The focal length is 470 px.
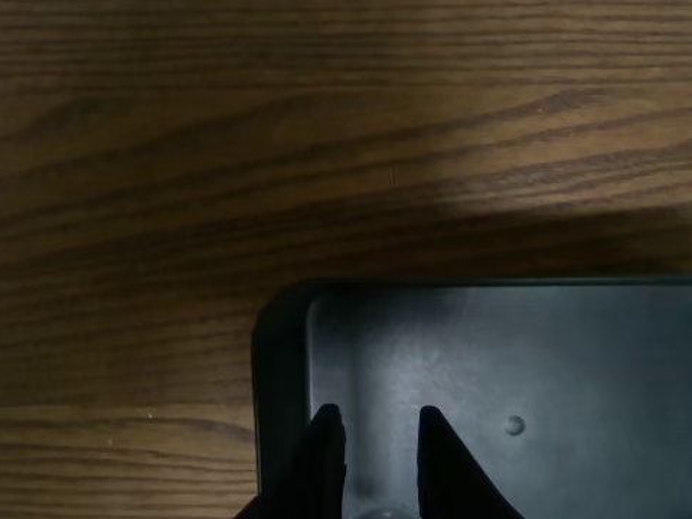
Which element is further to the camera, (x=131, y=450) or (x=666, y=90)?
(x=131, y=450)

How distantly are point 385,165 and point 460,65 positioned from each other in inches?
1.88

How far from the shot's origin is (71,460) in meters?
0.198

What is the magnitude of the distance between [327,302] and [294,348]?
2.2 centimetres

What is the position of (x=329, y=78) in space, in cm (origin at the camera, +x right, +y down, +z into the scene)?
(-0.6, -6.9, 17.8)

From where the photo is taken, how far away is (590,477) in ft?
0.590

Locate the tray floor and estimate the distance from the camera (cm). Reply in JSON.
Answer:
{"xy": [417, 358], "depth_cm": 17.8}

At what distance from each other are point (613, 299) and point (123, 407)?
0.200 meters

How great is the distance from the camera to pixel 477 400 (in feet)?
0.588

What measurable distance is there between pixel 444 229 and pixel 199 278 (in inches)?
3.84

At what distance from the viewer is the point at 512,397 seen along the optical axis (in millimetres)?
179

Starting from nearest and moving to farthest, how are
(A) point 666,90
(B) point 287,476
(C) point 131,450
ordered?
1. (B) point 287,476
2. (A) point 666,90
3. (C) point 131,450

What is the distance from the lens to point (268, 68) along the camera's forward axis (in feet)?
0.590

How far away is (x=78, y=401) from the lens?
0.195 metres

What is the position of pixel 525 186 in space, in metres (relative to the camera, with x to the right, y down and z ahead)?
(0.070, -0.028, 0.176)

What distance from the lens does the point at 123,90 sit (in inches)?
7.24

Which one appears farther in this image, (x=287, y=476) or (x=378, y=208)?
(x=378, y=208)

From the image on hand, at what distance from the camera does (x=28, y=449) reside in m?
0.198
